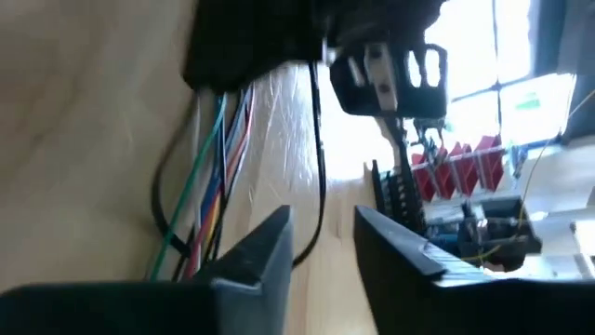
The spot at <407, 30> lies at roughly 11.2 cm from the camera.
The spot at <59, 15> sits 10.9 cm from the camera.
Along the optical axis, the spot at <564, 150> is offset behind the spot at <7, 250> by 317.3 cm.
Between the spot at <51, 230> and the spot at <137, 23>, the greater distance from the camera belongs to the spot at <137, 23>.
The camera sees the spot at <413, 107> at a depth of 15.3 cm.
